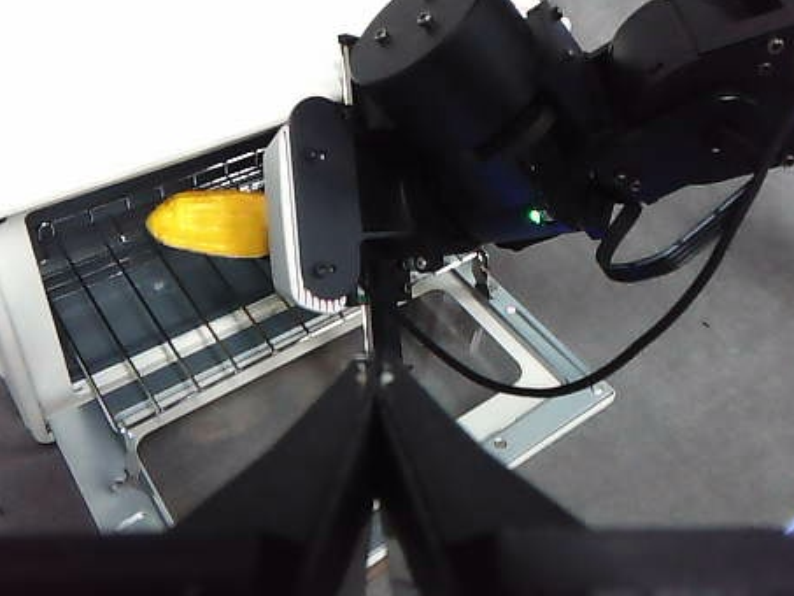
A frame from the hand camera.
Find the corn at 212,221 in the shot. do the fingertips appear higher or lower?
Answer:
lower
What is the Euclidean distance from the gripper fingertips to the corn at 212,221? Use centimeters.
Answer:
23.7
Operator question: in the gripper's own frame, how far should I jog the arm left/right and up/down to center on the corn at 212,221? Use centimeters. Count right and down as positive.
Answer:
[-7.2, 5.2]
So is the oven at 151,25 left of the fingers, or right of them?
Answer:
left
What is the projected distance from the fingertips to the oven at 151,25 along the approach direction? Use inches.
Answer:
13.2
